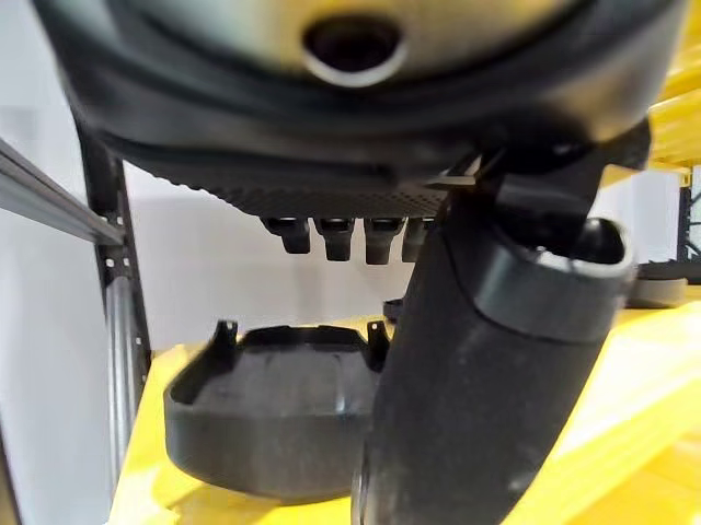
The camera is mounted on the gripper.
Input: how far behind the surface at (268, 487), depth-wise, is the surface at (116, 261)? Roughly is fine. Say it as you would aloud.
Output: Forty-seven centimetres
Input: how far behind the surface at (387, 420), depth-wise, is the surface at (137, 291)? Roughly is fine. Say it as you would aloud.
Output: Fifty-three centimetres
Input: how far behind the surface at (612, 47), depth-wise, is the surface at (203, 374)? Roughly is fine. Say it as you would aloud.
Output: Ten centimetres
